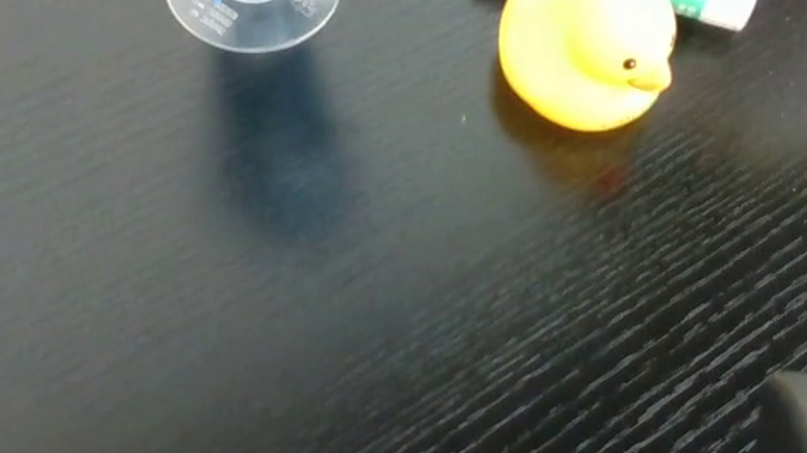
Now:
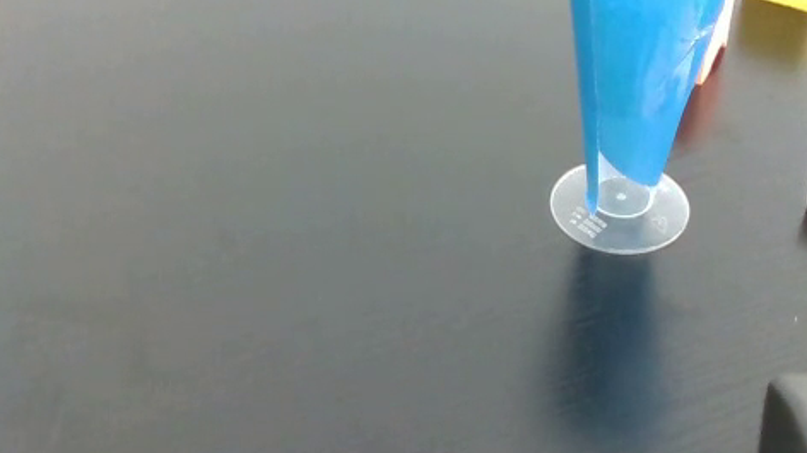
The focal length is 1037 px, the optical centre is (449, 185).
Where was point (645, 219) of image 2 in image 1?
[286, 1]
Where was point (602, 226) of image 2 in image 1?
[232, 17]
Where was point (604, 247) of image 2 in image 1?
[237, 45]
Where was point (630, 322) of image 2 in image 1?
[271, 148]
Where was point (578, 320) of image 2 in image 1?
[207, 154]
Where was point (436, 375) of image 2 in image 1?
[23, 260]
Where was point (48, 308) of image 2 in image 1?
out of view
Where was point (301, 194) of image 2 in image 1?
out of view
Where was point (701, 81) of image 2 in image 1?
out of view
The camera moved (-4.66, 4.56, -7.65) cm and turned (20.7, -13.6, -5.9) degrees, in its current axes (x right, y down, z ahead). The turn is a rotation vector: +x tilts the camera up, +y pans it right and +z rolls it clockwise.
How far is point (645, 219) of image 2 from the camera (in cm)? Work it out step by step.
Same point in image 1: (286, 1)
Lens distortion: small
Corrected for the turn = (286, 1) rotated by (-20.7, 13.6, 5.9) degrees = (536, 378)
Parallax in y = 378 - 219 = 159 px
Pixels from centre = 378 - 185 = 193 px
Depth = (focal length · move down - pixels from centre · move ahead) / parallax = (1037 · 4.56 - 193 · (-7.65)) / 159 = (4728.72 - (-1476.45)) / 159 = 6205.17 / 159 = 39.0 cm
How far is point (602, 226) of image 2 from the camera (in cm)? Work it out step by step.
Same point in image 1: (232, 17)
Lens distortion: small
Corrected for the turn = (232, 17) rotated by (-20.7, 13.6, 5.9) degrees = (482, 388)
Parallax in y = 388 - 226 = 162 px
Pixels from centre = 388 - 185 = 203 px
Depth = (focal length · move down - pixels from centre · move ahead) / parallax = (1037 · 4.56 - 203 · (-7.65)) / 162 = (4728.72 - (-1552.95)) / 162 = 6281.67 / 162 = 38.8 cm
